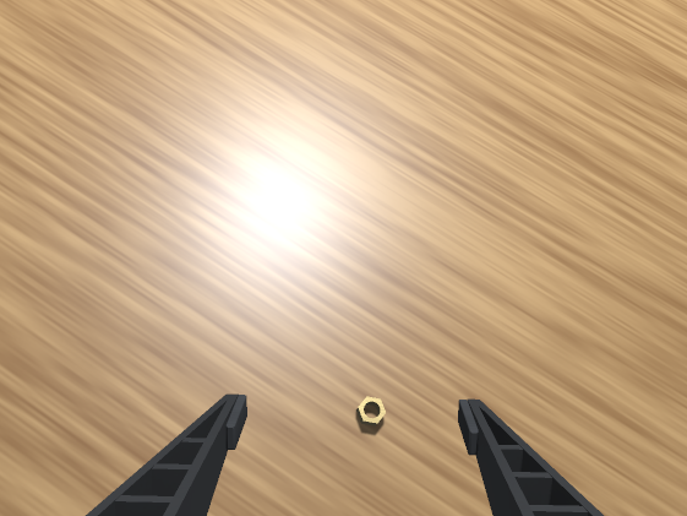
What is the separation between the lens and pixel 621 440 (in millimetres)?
288

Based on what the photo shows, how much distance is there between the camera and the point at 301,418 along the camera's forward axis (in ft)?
0.90

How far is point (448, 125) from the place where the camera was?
0.34m

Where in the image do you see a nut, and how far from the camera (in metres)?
(365,417), 0.271 metres

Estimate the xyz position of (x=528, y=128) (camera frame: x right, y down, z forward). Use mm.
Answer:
(92, -65, 352)

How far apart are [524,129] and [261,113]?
0.427 feet

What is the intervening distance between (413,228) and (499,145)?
6.7cm

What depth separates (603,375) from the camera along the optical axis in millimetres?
300

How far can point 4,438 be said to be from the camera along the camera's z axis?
0.833ft

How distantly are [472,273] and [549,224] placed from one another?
48 mm

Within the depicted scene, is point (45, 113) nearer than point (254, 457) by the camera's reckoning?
No

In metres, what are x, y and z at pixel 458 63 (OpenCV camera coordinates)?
(0.059, -0.100, 0.364)

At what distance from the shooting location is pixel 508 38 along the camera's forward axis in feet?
1.24

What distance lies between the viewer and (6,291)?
277 mm

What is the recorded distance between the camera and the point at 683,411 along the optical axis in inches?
11.73
